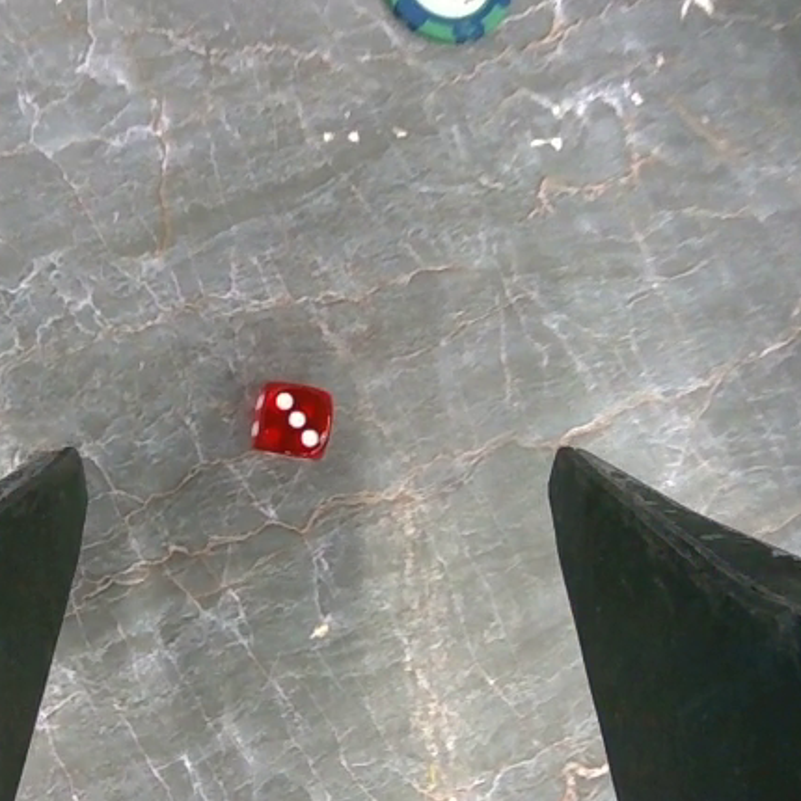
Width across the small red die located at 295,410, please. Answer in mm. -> 19 mm.
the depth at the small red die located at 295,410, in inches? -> 7.6 in.
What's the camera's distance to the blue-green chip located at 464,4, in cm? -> 23.1 cm.
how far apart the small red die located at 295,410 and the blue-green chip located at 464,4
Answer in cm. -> 12.9 cm.
